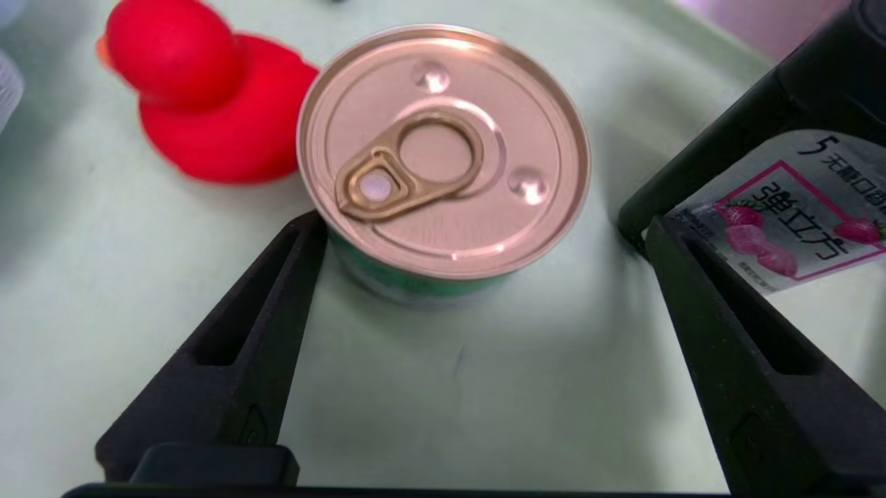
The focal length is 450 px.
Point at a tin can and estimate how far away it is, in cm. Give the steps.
Location: (444, 154)
Endpoints: (367, 38), (512, 271)
Size in pixels = √((512 − 367)² + (271 − 38)²) = 274 px
Real size ≈ 6.2 cm
Depth = focal length × real size / size in pixels = 450 × 6.2 / 274 = 10.2 cm
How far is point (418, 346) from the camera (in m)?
0.116
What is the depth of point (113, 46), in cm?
10.1
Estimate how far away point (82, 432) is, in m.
0.099
